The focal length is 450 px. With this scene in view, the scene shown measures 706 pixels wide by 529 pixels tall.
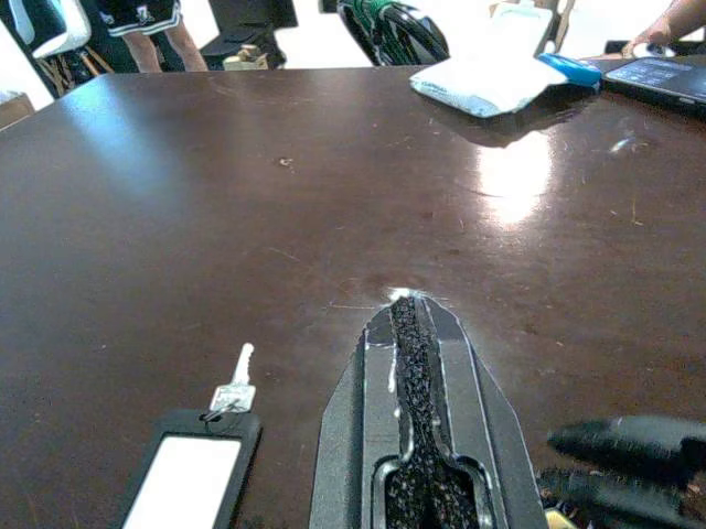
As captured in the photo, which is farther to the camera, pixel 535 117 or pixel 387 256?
pixel 535 117

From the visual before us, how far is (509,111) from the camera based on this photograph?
1.457ft

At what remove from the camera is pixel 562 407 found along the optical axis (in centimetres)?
23.5

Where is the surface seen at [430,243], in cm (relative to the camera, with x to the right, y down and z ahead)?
(5.6, -2.0, 34.8)

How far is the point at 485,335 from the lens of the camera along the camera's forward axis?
27.6 centimetres

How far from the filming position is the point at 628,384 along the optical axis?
0.782ft

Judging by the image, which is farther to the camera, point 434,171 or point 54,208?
point 54,208

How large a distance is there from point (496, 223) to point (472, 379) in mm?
292

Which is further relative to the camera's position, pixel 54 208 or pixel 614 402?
pixel 54 208

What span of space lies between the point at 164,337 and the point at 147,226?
16.0 centimetres

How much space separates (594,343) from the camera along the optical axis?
0.26m

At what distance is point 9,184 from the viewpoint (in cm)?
56.6

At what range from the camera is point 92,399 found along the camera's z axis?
0.29m

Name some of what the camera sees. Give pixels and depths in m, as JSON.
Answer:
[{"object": "small key", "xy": [233, 398], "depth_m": 0.274}]

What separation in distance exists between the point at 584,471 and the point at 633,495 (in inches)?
1.07

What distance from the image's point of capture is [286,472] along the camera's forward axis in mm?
236

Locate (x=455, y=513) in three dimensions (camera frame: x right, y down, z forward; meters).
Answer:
(0.013, 0.033, 0.061)
